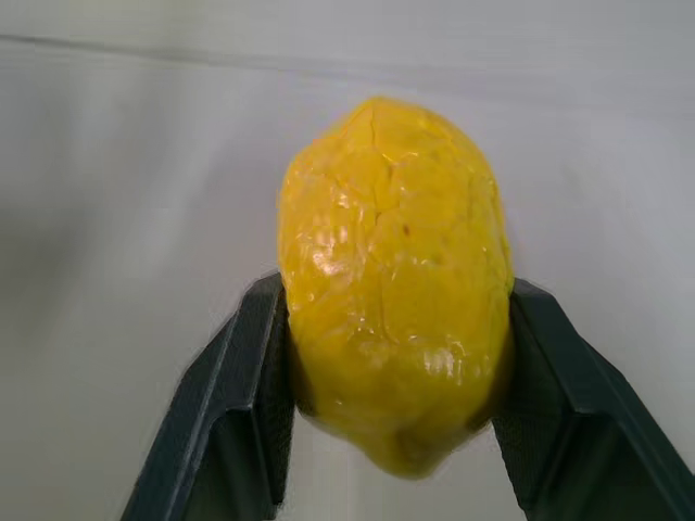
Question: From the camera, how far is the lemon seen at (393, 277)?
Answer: Approx. 6.2 centimeters.

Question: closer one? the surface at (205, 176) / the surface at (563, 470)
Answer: The surface at (563, 470).

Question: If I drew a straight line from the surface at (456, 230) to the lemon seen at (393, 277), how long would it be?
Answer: Approx. 1.3 centimeters.

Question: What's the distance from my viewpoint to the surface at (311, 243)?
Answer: Approx. 7.1 centimeters.

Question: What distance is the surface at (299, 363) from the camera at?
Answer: Approx. 7.0 centimeters.

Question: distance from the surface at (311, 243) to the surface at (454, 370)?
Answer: Approx. 3.0 centimeters.

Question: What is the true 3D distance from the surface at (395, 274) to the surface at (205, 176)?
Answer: Approx. 11.1 centimeters.

